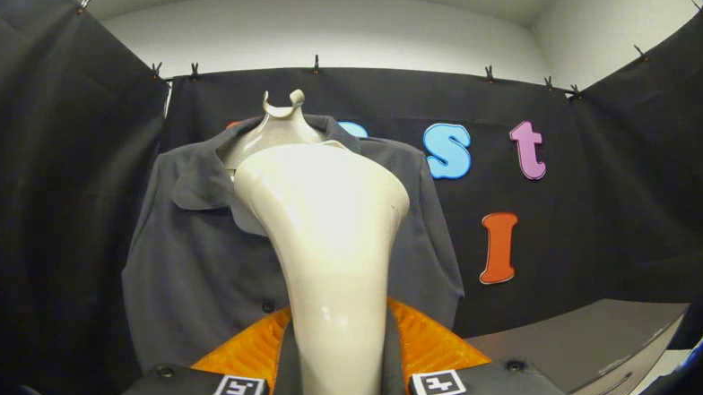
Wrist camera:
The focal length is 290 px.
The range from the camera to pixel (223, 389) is 0.059 m.
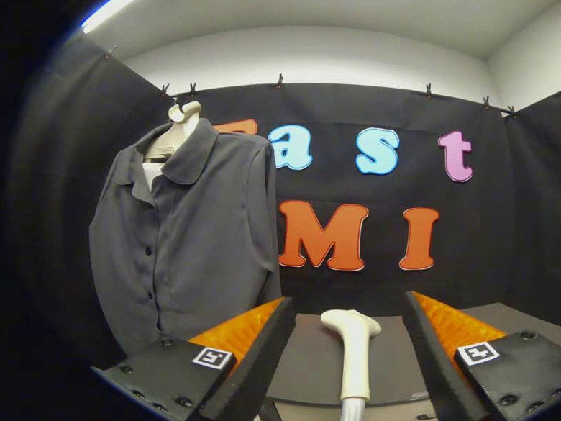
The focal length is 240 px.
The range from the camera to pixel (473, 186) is 0.866 m.
